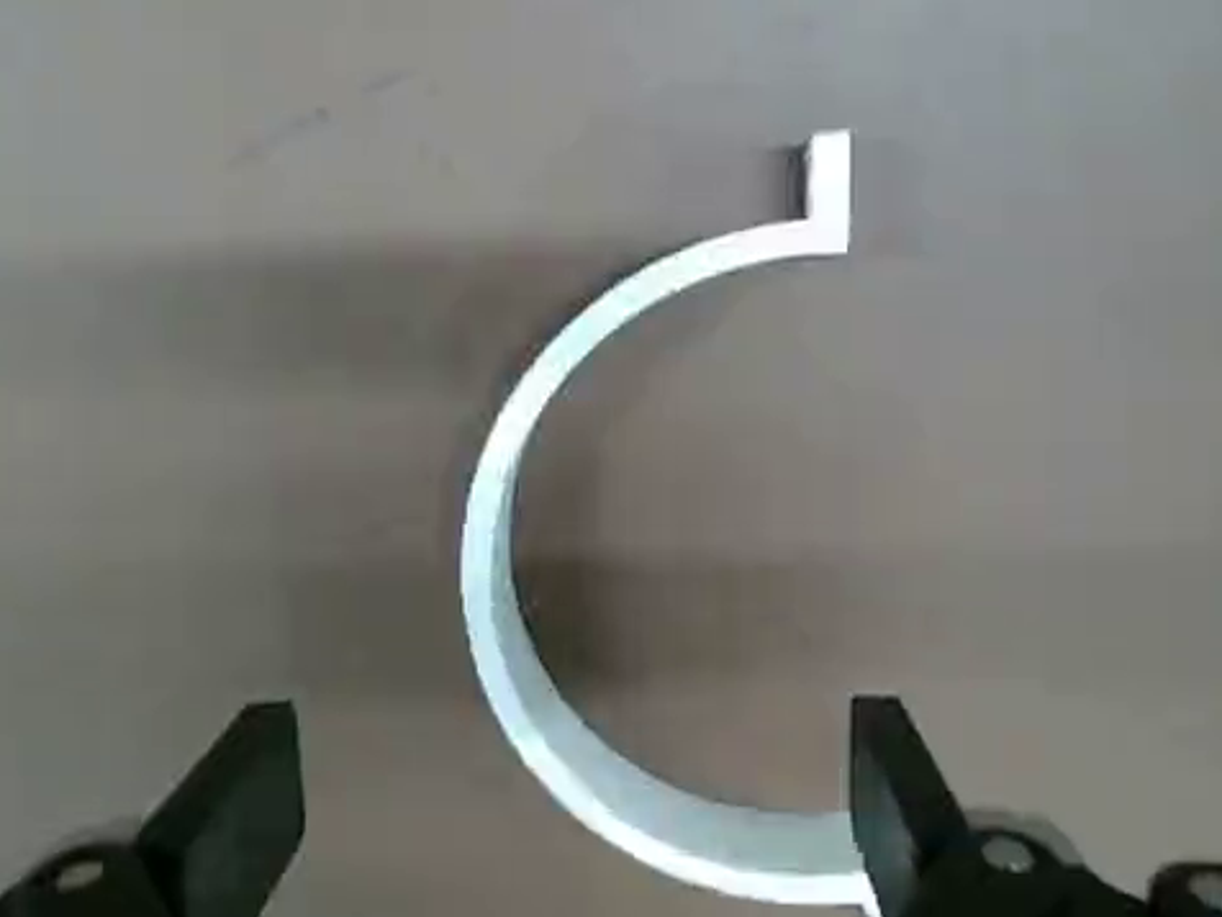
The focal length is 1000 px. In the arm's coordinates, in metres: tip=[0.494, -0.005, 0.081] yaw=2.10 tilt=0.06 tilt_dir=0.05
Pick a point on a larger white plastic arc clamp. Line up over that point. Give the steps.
Larger white plastic arc clamp: at (732, 848)
Going straight down, the gripper lands at: (611, 541)
Error right in the picture ≈ 0.028 m
Error up in the picture ≈ -0.071 m
Picture right, in the arm's axes = (cos(yaw), sin(yaw)) = (cos(2.10), sin(2.10)) = (-0.505, 0.863)
Picture up, in the arm's axes = (-sin(yaw), cos(yaw)) = (-0.863, -0.505)
Move = error right × picture right + error up × picture up = 0.028 × (-0.505, 0.863) + (-0.071) × (-0.863, -0.505) = (0.047, 0.060) m
New position = tip + move = (0.494, -0.005) + (0.047, 0.060) = (0.541, 0.055) m
Length of the move = √(0.047² + 0.060²) = 0.076 m
Lined up already (within 0.02 m)? 0.076 ≥ 0.02, so no
